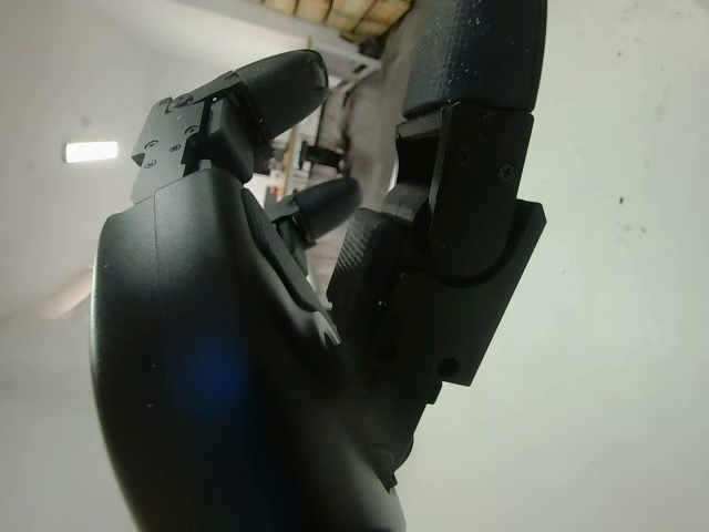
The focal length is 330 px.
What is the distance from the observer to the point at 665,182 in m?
0.090

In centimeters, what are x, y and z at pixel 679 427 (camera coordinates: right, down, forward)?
(8.4, 4.3, 8.0)

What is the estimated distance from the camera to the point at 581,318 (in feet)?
0.365

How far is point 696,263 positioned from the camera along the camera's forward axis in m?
0.081

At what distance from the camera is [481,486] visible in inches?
5.89

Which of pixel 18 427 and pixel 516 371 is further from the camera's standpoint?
pixel 18 427

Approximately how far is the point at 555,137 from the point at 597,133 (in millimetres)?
20

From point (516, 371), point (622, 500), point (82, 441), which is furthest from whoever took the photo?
point (82, 441)

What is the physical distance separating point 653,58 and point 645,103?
0.55 inches

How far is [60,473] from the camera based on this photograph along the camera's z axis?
433mm

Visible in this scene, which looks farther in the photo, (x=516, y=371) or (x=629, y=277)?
(x=516, y=371)

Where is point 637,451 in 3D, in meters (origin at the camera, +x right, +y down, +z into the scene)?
(0.081, 0.054, 0.089)

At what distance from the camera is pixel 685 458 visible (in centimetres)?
7.7

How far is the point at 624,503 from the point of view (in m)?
0.090

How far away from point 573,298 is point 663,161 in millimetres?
49

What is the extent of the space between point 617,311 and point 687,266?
2.3 centimetres

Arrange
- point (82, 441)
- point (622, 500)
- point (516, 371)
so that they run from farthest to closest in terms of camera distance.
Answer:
point (82, 441) → point (516, 371) → point (622, 500)

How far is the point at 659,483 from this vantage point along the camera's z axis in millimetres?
82

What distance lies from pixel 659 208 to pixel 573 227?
0.028m

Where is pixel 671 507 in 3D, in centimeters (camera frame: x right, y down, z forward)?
(8.2, 6.3, 7.8)

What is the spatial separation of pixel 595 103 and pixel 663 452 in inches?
4.36

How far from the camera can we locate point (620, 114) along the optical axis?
106mm

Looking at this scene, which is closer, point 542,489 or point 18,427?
point 542,489
